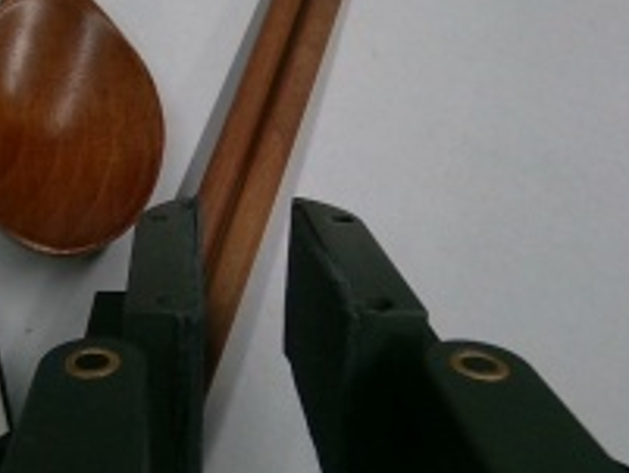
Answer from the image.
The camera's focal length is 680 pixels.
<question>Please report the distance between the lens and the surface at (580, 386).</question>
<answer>15.1 centimetres</answer>
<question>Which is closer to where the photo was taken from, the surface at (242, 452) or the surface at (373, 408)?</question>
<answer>the surface at (373, 408)</answer>
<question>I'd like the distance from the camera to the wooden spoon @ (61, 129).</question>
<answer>12.6 centimetres</answer>
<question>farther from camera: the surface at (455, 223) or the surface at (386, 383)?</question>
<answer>the surface at (455, 223)</answer>
